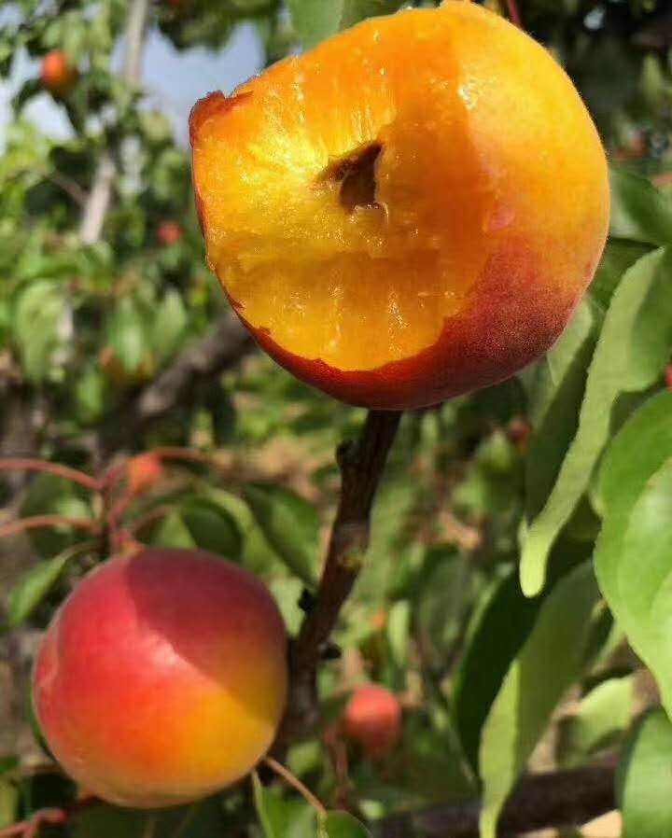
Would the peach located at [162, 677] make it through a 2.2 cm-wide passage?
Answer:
No
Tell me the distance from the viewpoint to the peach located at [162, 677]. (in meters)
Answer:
0.281
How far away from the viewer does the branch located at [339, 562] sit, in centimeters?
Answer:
26.0
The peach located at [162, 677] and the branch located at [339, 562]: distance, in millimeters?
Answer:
50
